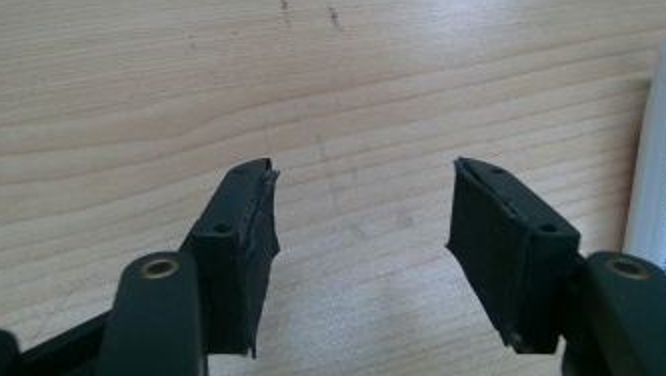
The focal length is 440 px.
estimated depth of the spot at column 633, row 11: 0.21 meters
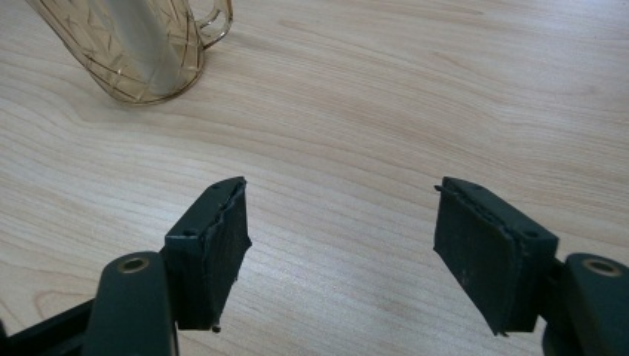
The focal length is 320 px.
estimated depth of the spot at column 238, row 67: 0.22 meters
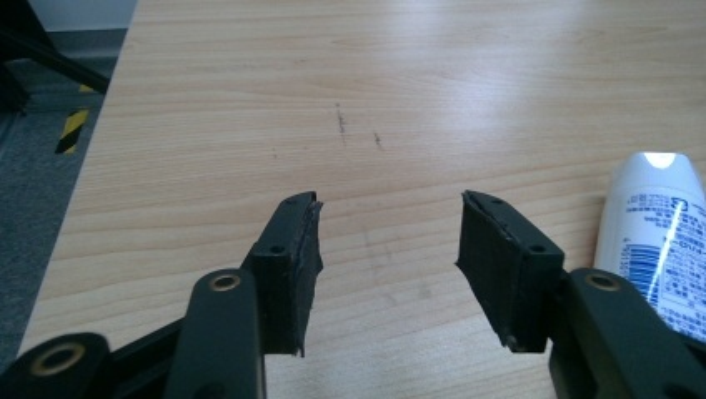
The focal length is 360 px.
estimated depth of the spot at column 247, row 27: 0.30 meters
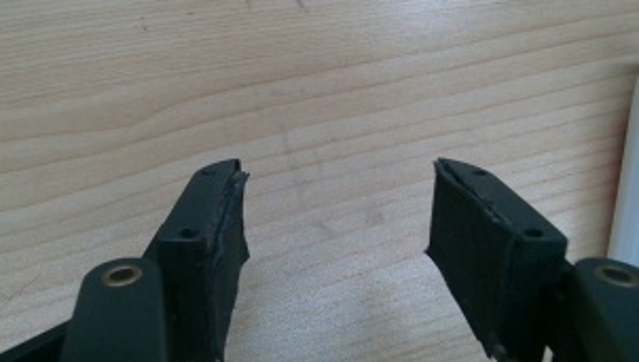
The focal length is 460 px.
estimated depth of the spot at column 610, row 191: 0.16 meters
